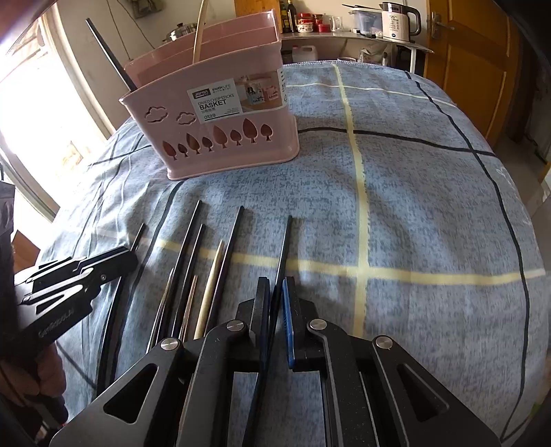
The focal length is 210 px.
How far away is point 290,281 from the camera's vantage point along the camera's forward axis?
0.376ft

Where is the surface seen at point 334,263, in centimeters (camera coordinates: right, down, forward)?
(3.7, 2.0, 12.7)

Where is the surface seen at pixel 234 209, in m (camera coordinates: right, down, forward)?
(-0.032, -0.017, 0.167)

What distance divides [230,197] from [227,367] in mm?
137

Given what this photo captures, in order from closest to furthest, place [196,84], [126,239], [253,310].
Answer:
[253,310] → [196,84] → [126,239]

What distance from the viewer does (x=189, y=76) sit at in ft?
0.385

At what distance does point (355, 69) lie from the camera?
312mm

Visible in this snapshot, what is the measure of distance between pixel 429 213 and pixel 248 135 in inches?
6.40

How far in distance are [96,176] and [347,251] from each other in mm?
419

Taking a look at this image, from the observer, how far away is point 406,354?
5.5 centimetres

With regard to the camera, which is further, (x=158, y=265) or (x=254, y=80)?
(x=158, y=265)

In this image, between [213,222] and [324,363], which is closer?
[324,363]

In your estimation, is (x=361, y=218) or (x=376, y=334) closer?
(x=376, y=334)

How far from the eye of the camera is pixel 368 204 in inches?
5.65

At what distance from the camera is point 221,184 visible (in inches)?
7.20

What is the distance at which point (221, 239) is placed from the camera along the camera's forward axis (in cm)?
15.4

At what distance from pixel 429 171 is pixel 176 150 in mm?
242

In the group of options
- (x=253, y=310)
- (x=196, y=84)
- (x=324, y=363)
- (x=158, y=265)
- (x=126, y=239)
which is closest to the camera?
(x=324, y=363)

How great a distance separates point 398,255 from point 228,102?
16.6 cm

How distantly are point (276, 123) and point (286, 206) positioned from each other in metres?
0.072

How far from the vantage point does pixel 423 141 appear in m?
0.173

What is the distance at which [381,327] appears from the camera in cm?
10.1

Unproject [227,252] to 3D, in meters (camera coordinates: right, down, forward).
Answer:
(-0.033, 0.015, 0.145)
